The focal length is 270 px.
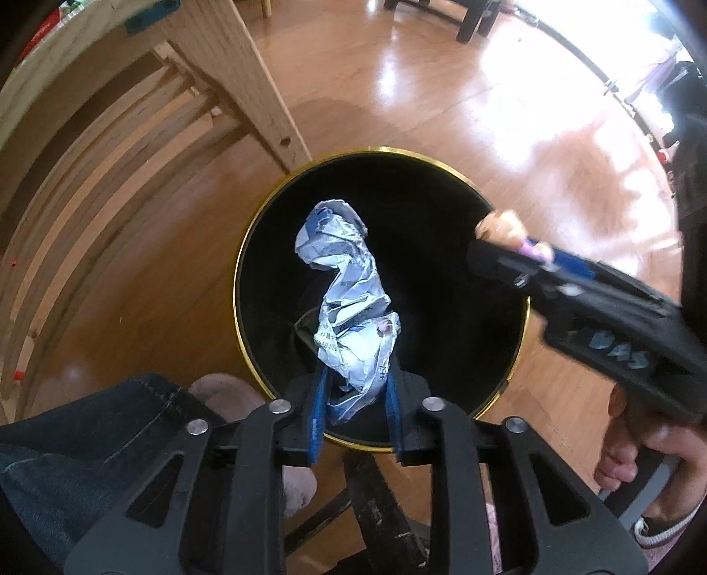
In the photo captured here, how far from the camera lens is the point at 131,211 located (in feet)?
0.726

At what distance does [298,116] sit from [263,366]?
22.86 inches

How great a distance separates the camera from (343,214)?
130 millimetres

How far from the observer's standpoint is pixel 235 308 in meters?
0.185

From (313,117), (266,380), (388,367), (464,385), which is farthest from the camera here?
(313,117)

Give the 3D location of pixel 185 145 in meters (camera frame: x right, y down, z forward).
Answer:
(-0.206, -0.174, 0.252)

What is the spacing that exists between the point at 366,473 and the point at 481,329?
26.2 cm

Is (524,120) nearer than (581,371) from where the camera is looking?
No

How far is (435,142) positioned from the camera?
0.559 metres

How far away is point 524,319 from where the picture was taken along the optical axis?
202mm

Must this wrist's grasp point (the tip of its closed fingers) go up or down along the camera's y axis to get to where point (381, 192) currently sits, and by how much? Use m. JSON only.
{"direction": "up", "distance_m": 0.131}

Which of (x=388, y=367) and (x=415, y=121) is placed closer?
(x=388, y=367)

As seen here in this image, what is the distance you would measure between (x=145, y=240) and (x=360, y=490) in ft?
2.003

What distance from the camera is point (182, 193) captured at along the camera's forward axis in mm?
479

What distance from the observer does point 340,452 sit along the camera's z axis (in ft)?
1.368

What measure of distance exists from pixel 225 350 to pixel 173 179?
30.3 cm

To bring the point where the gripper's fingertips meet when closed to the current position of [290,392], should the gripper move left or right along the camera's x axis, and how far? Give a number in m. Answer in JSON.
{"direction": "left", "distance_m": 0.022}

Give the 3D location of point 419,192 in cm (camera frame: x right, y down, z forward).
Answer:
(6.5, -9.6, 25.6)

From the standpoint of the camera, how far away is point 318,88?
56.6 centimetres

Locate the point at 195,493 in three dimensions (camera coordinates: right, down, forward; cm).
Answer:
(-3.7, 4.8, 4.2)

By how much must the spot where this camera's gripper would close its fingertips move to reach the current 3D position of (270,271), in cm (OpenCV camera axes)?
(-7.7, -5.0, 11.2)

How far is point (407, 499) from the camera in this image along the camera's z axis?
0.403 meters

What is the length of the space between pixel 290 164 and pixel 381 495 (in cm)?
43.8

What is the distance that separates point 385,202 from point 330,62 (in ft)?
2.207

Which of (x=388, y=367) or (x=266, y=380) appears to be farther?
(x=266, y=380)

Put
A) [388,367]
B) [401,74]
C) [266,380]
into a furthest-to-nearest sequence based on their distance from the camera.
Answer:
[401,74]
[266,380]
[388,367]

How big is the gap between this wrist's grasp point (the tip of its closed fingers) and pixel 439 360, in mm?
190
